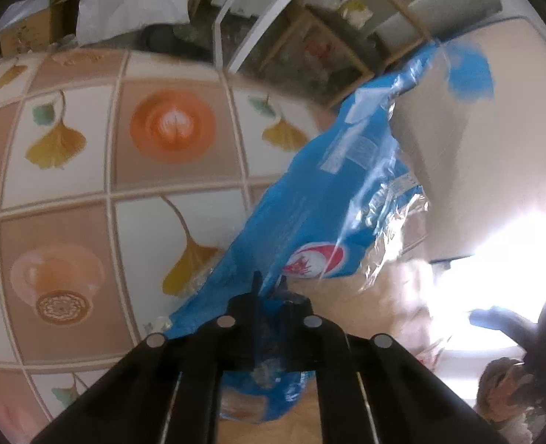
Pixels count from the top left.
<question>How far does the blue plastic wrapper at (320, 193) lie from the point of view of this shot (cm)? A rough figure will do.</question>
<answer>~9 centimeters</answer>
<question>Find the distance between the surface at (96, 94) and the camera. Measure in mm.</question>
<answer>~116 millimeters</answer>
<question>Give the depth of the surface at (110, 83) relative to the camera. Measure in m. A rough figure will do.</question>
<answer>~0.12 meters</answer>
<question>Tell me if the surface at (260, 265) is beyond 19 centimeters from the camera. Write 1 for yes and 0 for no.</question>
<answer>0</answer>
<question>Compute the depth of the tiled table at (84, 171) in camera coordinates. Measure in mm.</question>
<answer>~108 millimeters</answer>
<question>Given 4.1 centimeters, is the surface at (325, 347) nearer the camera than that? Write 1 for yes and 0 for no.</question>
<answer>0</answer>
